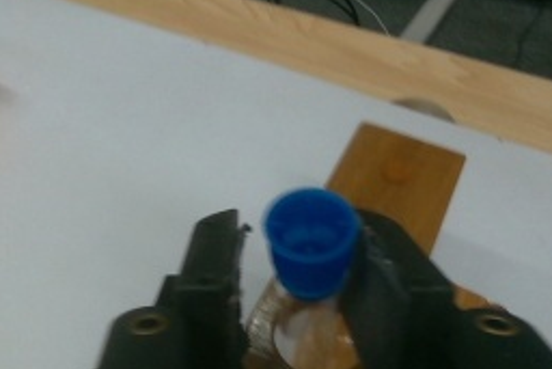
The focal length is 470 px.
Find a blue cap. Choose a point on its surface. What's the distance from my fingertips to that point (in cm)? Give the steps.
Where the fingertips would meet: pixel (283, 262), depth ~ 11.2 cm
Blue cap: pixel (313, 221), depth ~ 7.7 cm
Forward = object depth - fingertip depth = 7.7 - 11.2 = -3.5 cm
Right of the fingertips ~ 0.2 cm
Down from the fingertips ~ -0.9 cm
Distance = sqrt(forward**2 + right**2 + down**2) = sqrt((-3.5)**2 + 0.2**2 + (-0.9)**2) = 3.6 cm
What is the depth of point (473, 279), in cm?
21.3
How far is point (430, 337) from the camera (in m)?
0.07
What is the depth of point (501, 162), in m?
0.25
